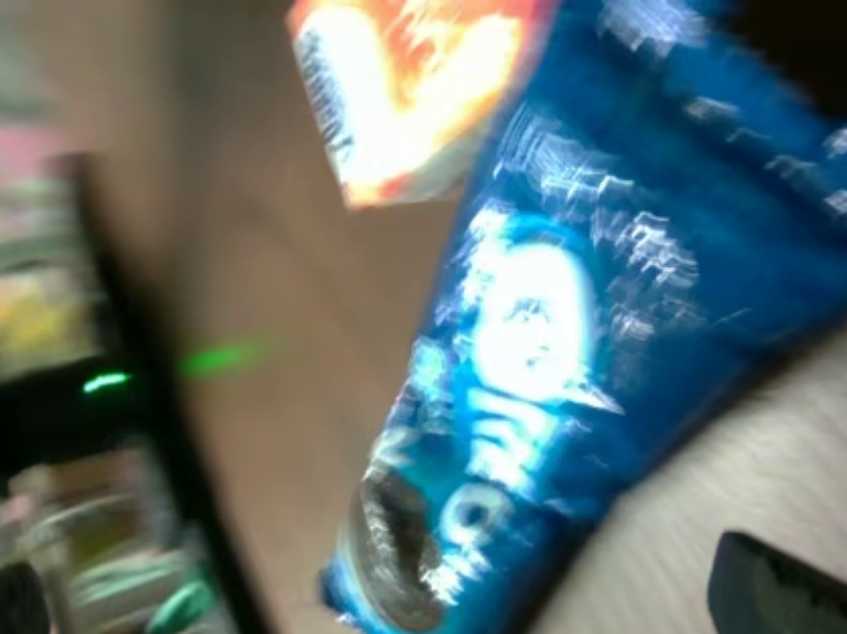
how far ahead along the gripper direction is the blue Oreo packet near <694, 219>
1.9 centimetres from the fingertips.

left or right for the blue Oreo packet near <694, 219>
right

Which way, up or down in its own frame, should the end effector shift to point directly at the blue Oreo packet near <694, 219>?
It's up.

